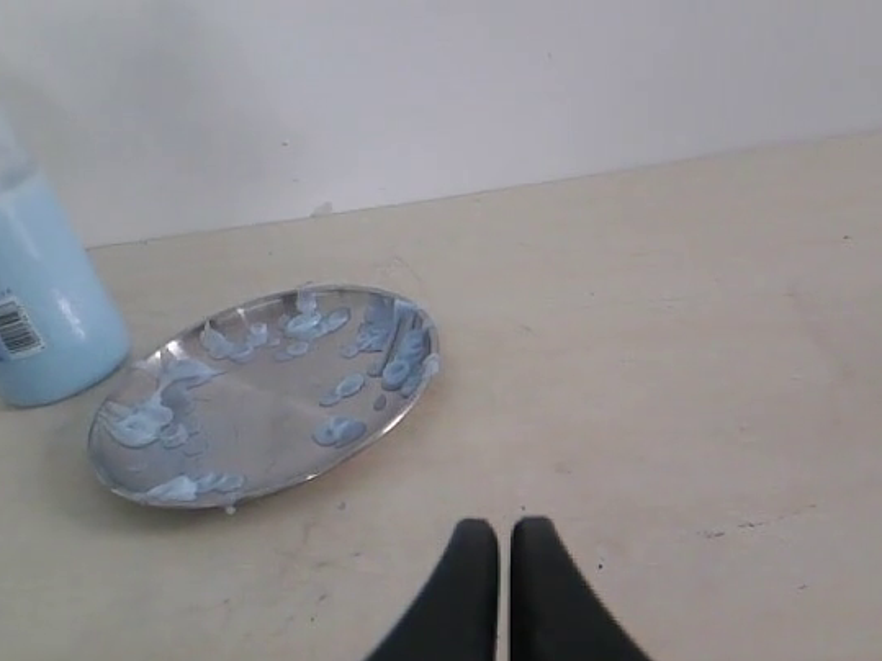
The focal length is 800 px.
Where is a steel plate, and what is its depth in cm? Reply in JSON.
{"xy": [262, 398], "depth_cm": 49.9}
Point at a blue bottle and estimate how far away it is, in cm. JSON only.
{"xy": [41, 295], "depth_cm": 50.7}
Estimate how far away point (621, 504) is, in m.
0.370
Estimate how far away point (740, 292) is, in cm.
50.1
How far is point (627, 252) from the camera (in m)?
0.570
